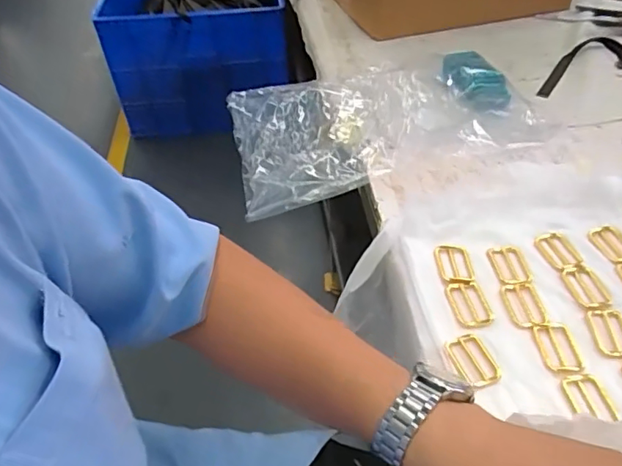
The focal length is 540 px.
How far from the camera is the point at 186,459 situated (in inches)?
17.10

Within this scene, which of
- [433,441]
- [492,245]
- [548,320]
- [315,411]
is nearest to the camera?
[433,441]

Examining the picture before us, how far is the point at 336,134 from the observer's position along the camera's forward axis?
654mm

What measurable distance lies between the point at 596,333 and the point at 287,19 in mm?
1593

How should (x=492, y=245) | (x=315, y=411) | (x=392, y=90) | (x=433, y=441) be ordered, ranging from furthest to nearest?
1. (x=392, y=90)
2. (x=492, y=245)
3. (x=315, y=411)
4. (x=433, y=441)

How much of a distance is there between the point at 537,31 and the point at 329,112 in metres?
0.418

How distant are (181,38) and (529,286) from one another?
5.583ft

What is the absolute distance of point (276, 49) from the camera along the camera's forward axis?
1.856 meters

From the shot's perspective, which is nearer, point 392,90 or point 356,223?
point 392,90

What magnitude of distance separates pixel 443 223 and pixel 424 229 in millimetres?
21

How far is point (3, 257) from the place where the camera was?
0.237 m

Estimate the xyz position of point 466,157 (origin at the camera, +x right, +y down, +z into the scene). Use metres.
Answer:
(0.169, -0.082, 0.575)

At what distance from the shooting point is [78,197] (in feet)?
0.977

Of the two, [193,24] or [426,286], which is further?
[193,24]

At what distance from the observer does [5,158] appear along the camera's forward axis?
24.9 centimetres

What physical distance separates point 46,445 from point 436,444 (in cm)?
19.3

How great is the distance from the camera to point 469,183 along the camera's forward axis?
21.73 inches

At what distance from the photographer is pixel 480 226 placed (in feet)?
1.646

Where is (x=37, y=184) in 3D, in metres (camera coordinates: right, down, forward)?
(-0.133, -0.024, 0.270)

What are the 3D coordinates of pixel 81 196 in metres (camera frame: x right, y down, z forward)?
(-0.123, -0.020, 0.299)

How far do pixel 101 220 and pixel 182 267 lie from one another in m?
0.067

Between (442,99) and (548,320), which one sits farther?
(442,99)

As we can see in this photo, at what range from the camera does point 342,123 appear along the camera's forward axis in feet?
2.153
